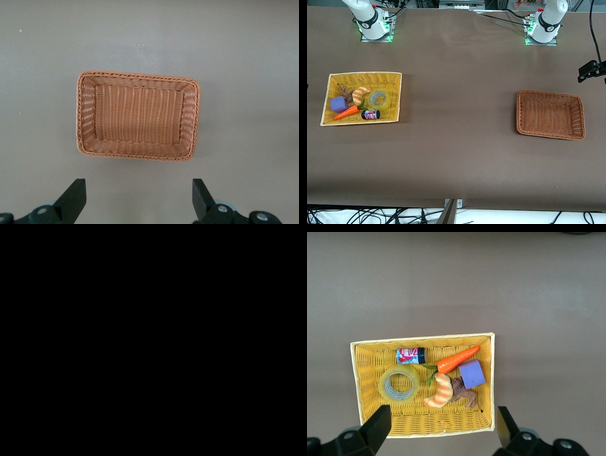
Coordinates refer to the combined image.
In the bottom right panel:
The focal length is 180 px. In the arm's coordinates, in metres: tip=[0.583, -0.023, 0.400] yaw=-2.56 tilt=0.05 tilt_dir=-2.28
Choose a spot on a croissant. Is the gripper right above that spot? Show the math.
Croissant: pixel (440, 391)
Going straight down, the gripper lands at: (446, 351)
Offset right in the picture ≈ -0.020 m
Offset up in the picture ≈ -0.118 m
Picture right, in the arm's axes = (cos(yaw), sin(yaw)) = (cos(-2.56), sin(-2.56)) = (-0.836, -0.549)
Picture up, in the arm's axes = (-sin(yaw), cos(yaw)) = (0.549, -0.836)
Move = offset right × picture right + offset up × picture up = -0.020 × (-0.836, -0.549) + (-0.118) × (0.549, -0.836) = (-0.048, 0.110) m
Goal = tip + move = (0.583, -0.023) + (-0.048, 0.110) = (0.535, 0.087) m
Length of the move = √((-0.048)² + 0.110²) = 0.120 m
Lined up (within 0.02 m)? 0.120 ≥ 0.02, so no
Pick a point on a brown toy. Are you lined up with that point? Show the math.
Brown toy: pixel (464, 395)
Going straight down, the gripper lands at: (446, 351)
Offset right in the picture ≈ 0.052 m
Offset up in the picture ≈ -0.134 m
Picture right, in the arm's axes = (cos(yaw), sin(yaw)) = (cos(-2.56), sin(-2.56)) = (-0.836, -0.549)
Picture up, in the arm's axes = (-sin(yaw), cos(yaw)) = (0.549, -0.836)
Move = offset right × picture right + offset up × picture up = 0.052 × (-0.836, -0.549) + (-0.134) × (0.549, -0.836) = (-0.117, 0.083) m
Goal = tip + move = (0.583, -0.023) + (-0.117, 0.083) = (0.466, 0.060) m
Length of the move = √((-0.117)² + 0.083²) = 0.143 m
Lined up (within 0.02 m)? 0.143 ≥ 0.02, so no
